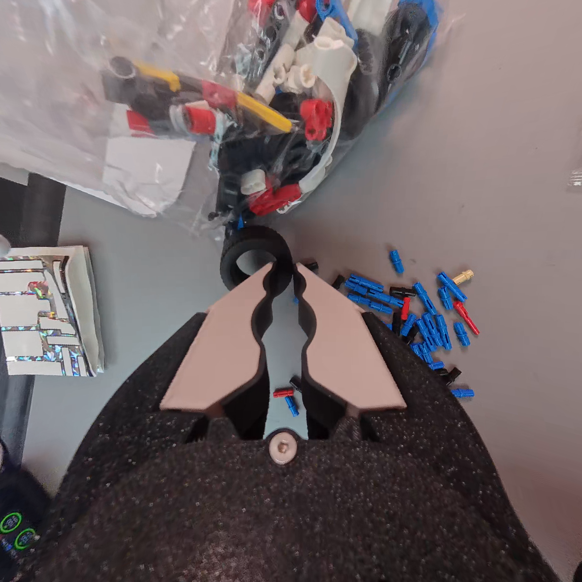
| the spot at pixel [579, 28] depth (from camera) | 137 mm |
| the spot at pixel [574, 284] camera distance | 154 mm |
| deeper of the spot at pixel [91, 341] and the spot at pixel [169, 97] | The spot at pixel [91, 341] |
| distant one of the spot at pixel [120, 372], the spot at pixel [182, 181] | The spot at pixel [120, 372] |
